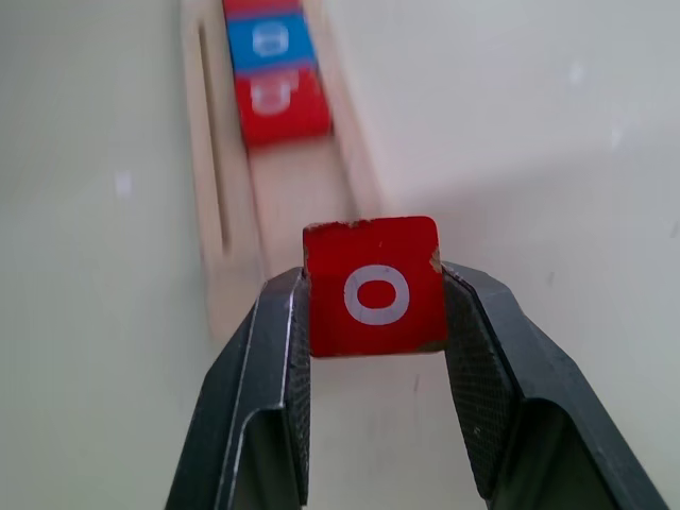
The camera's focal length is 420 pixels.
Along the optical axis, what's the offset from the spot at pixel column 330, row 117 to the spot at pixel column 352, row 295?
about -6.0 centimetres
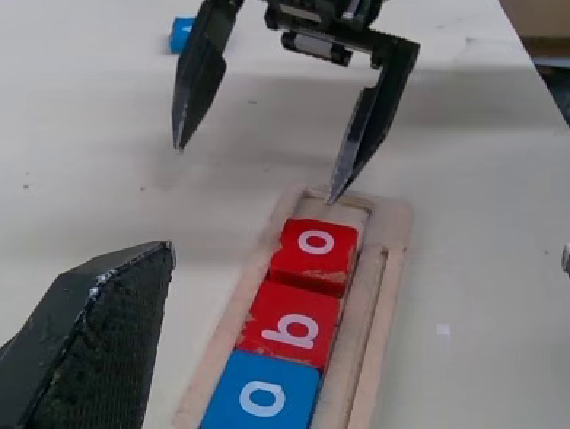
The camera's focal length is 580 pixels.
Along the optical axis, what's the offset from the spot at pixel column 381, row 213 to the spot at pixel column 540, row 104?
about 8.7 centimetres
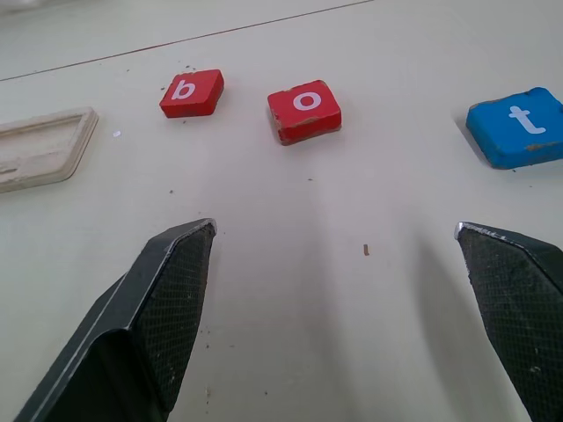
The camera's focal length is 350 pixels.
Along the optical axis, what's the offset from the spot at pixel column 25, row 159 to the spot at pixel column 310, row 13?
about 6.0 centimetres
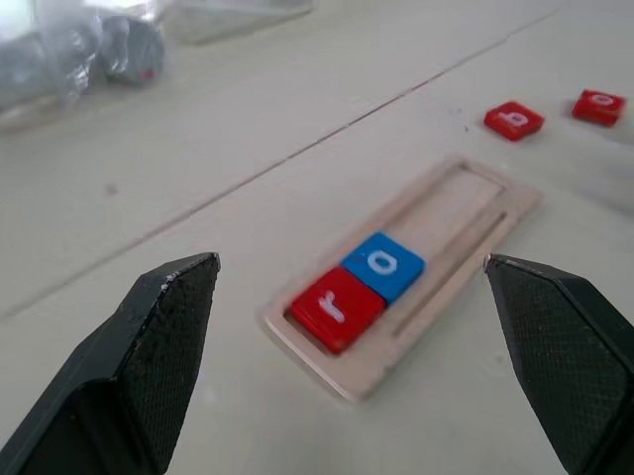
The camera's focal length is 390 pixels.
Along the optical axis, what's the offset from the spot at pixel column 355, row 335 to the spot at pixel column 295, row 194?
about 6.2 centimetres
